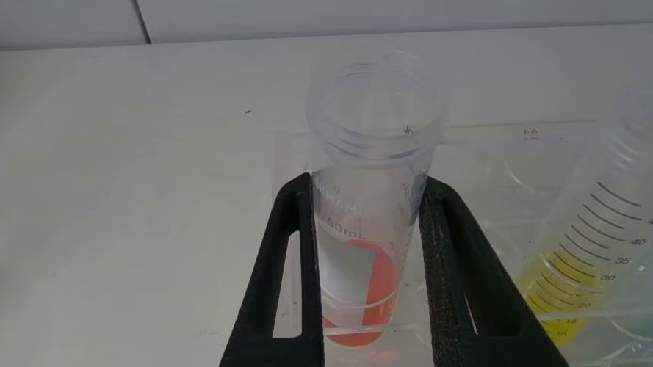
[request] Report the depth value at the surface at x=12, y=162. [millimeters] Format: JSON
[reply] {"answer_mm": 282}
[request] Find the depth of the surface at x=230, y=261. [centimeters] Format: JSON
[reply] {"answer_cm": 23.9}
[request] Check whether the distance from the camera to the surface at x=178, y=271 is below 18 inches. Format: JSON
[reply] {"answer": true}
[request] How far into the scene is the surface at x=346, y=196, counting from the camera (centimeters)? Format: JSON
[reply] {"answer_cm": 11.0}
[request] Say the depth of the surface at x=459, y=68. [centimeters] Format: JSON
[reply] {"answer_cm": 33.7}
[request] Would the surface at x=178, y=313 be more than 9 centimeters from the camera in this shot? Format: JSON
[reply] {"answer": true}
